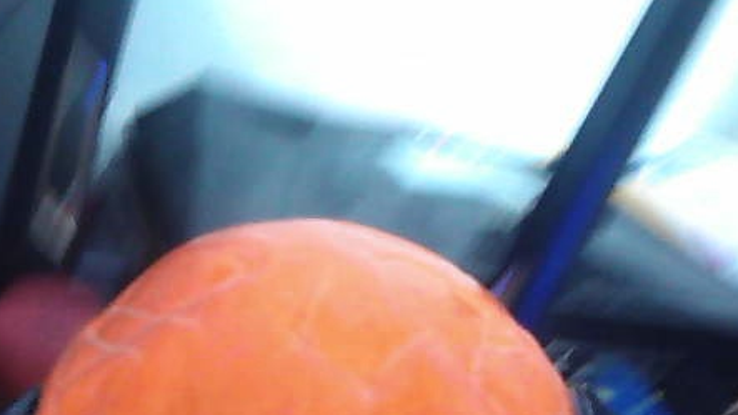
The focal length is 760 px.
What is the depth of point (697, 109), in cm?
57.0
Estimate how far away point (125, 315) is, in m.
0.092
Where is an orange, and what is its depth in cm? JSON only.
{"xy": [299, 374], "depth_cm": 7.8}
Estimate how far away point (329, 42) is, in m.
0.491
